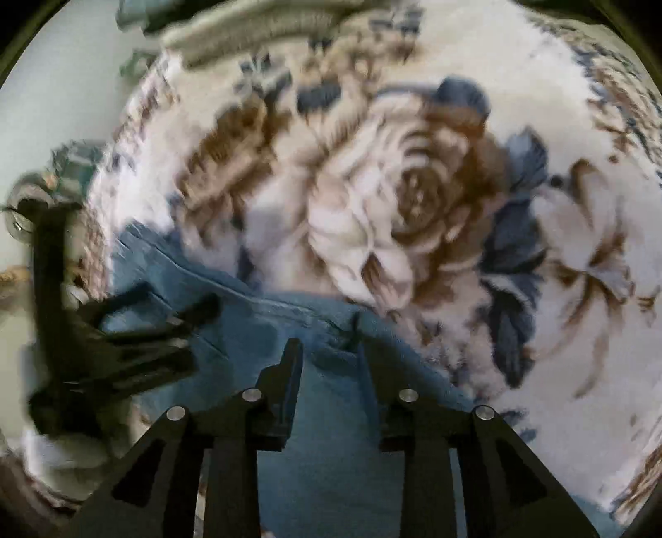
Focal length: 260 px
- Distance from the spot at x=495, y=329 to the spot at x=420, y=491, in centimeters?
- 16.0 cm
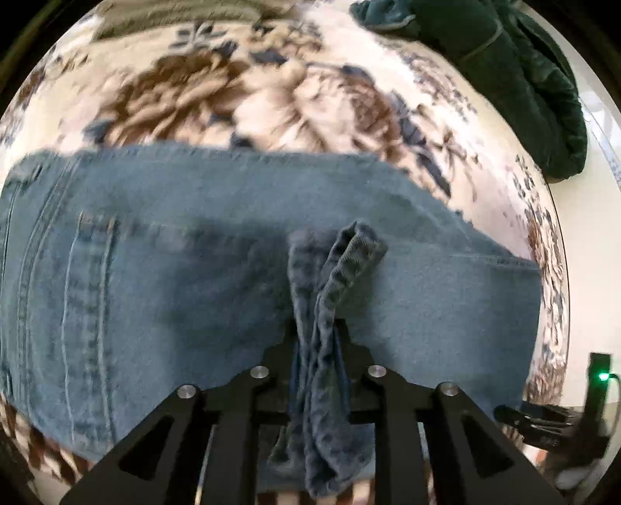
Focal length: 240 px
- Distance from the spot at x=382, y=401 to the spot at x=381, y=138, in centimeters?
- 24.6 cm
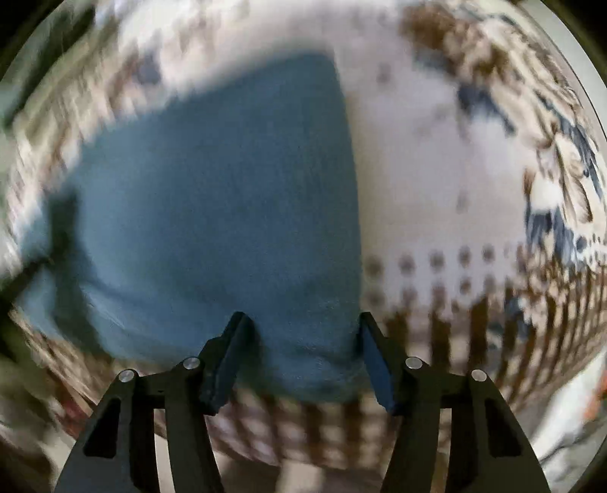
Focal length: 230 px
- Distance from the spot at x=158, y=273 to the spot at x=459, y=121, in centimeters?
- 29.6 cm
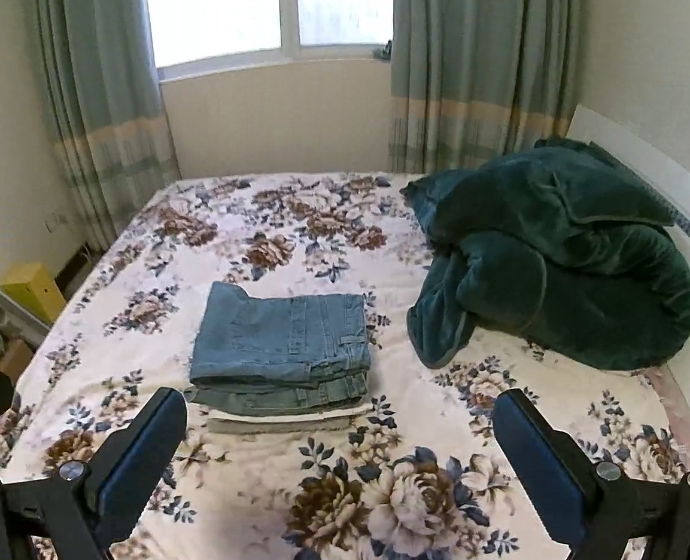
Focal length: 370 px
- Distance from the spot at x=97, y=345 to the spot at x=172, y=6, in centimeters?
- 163.1 cm
